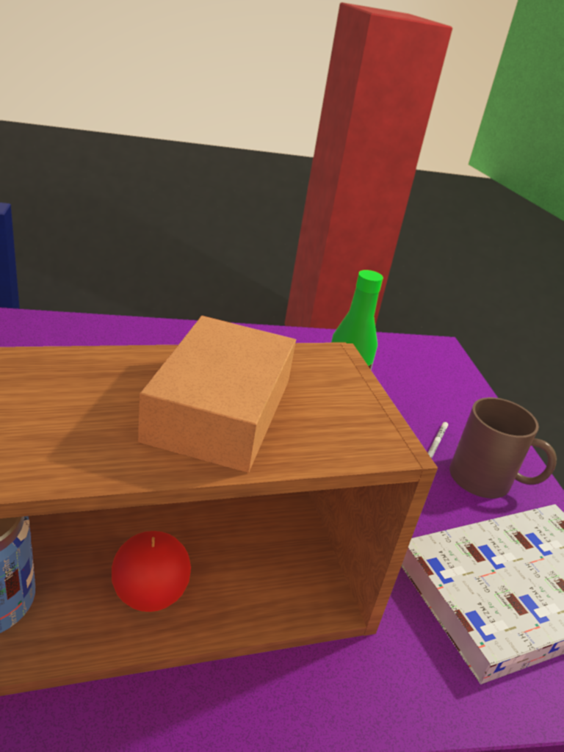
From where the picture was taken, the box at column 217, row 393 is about 468mm away.
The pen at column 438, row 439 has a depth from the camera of 898mm.
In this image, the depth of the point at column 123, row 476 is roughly 447mm.
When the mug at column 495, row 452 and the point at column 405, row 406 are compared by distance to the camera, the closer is the mug at column 495, row 452.
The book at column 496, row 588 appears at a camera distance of 655mm.
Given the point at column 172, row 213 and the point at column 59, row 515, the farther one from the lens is the point at column 172, row 213.
